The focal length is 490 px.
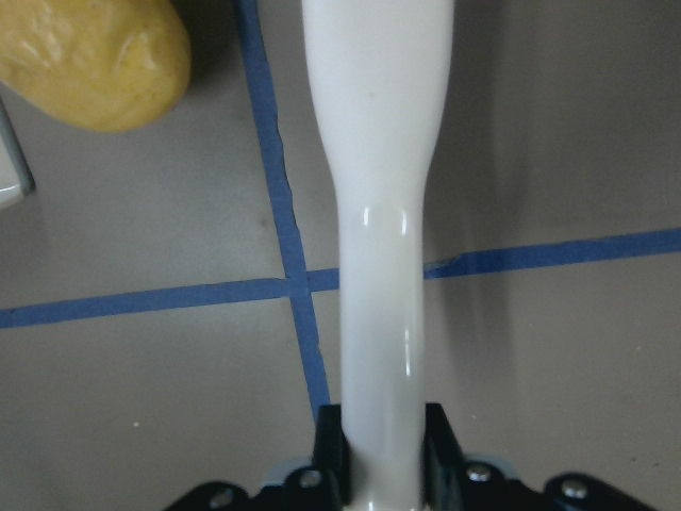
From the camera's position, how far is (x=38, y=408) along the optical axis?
0.838 feet

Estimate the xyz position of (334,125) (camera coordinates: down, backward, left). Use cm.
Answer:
(-3.4, -12.7, 0.2)

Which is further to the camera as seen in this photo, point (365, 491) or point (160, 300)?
point (160, 300)

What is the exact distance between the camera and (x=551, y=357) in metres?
0.219

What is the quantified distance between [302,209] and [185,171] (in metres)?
0.052

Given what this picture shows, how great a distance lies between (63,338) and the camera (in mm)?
240

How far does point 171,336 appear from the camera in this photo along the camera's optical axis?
234 millimetres

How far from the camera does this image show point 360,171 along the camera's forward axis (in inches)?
4.99

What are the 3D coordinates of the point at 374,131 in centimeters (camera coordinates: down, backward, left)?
(-3.1, -12.3, -0.8)

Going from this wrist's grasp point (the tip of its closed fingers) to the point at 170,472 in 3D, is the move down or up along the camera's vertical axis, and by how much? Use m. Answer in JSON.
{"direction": "down", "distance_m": 0.056}

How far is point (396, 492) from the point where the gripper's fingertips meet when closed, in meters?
0.029

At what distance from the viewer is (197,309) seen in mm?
228

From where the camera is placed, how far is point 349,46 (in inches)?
4.73

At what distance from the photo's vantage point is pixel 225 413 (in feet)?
0.803

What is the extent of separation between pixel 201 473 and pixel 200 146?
0.168 meters

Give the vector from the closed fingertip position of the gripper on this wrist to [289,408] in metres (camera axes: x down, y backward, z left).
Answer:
(0.016, -0.080, 0.037)

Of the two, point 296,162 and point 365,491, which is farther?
point 296,162

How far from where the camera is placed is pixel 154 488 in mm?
265

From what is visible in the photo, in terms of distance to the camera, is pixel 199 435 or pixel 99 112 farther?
pixel 199 435

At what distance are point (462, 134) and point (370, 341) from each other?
102 millimetres

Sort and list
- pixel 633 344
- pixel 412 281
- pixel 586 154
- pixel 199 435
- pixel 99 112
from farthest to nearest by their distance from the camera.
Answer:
pixel 199 435 > pixel 633 344 > pixel 586 154 > pixel 99 112 > pixel 412 281

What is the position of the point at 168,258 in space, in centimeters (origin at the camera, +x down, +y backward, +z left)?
(0.0, -22.2, 7.8)

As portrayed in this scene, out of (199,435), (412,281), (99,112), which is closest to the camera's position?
(412,281)

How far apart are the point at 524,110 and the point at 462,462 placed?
13.2 cm

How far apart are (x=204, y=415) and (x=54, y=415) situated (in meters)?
0.081

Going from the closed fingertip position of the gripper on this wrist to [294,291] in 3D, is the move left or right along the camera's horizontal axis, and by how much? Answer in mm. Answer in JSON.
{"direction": "left", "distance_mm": 33}

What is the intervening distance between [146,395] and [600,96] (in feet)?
0.792
